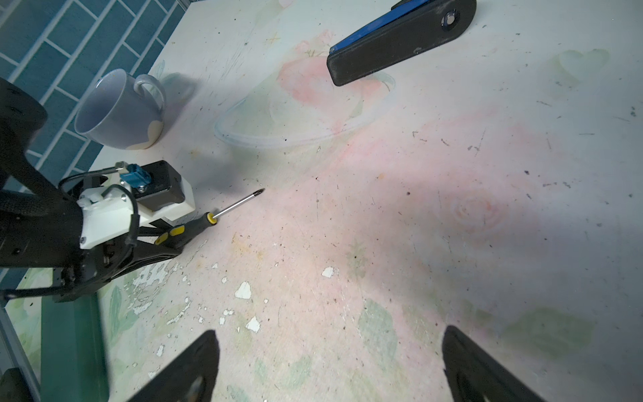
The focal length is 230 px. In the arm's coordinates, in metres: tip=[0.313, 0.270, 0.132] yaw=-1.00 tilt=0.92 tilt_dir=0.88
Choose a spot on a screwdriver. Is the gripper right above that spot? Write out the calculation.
Screwdriver: at (182, 233)
Going straight down, the gripper lands at: (373, 322)
Gap right in the image ≈ -0.225 m
Gap up in the image ≈ 0.091 m
Image right, in the arm's axes = (cos(yaw), sin(yaw)) = (cos(-1.00), sin(-1.00)) = (0.540, -0.841)
Image up, in the arm's axes = (-sin(yaw), cos(yaw)) = (0.841, 0.540)
Move = gap right * image right + gap up * image up = -0.225 * (0.540, -0.841) + 0.091 * (0.841, 0.540) = (-0.045, 0.238) m
New position = tip + move = (0.313, 0.270) + (-0.045, 0.238) = (0.268, 0.508) m
Distance to move = sqrt((-0.045)^2 + 0.238^2) = 0.242 m
Lined up (within 0.02 m)? 0.242 >= 0.02, so no
